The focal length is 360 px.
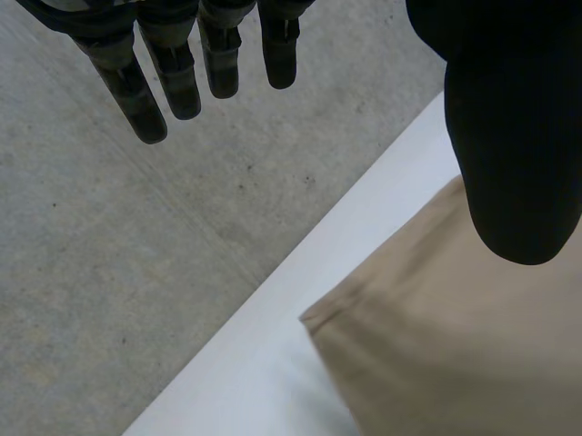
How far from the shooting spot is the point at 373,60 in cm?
78.5

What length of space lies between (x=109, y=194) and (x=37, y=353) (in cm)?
24.8

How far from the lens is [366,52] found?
0.78m

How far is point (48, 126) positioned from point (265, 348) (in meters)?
0.45

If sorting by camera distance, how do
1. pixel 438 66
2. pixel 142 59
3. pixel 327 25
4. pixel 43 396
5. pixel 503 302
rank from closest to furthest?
1. pixel 503 302
2. pixel 43 396
3. pixel 142 59
4. pixel 327 25
5. pixel 438 66

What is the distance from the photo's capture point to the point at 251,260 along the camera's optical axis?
64.1 centimetres

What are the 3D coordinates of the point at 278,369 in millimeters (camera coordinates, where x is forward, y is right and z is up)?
(372, -14, -155)

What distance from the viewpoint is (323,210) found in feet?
2.32

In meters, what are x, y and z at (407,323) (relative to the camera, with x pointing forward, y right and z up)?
(0.285, 0.093, -0.083)

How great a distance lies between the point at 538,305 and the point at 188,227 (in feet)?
1.65

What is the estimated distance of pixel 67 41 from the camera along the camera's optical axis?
545 millimetres

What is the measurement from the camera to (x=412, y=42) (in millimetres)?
837

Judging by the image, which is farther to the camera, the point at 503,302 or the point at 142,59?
the point at 142,59

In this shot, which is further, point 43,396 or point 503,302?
point 43,396

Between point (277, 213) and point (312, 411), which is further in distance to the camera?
point (277, 213)

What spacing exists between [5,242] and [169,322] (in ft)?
0.84

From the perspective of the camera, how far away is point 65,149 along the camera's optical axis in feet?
1.75

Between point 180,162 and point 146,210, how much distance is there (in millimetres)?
98

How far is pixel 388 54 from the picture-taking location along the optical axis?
805 millimetres

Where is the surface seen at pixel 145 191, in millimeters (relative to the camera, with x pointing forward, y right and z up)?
(576, -236, 48)

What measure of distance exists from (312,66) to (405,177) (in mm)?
324

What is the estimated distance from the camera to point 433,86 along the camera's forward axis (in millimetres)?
855

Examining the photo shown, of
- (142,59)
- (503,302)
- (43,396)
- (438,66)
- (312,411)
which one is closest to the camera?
(503,302)
